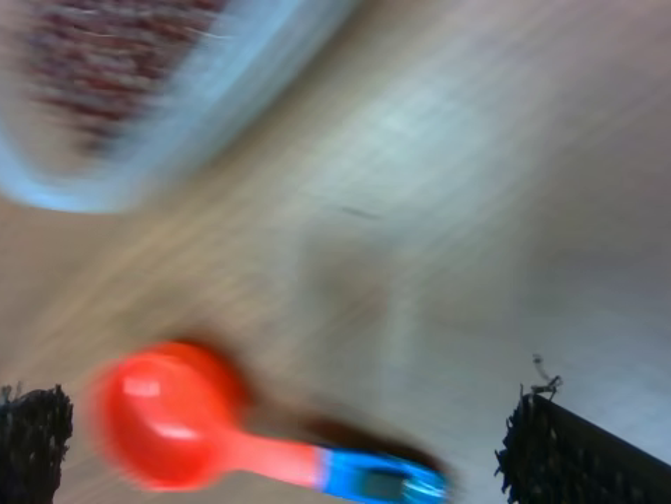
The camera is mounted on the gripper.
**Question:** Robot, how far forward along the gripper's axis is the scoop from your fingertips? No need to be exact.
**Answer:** 9 cm.

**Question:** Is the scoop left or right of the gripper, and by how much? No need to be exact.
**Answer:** Left by 6 cm.

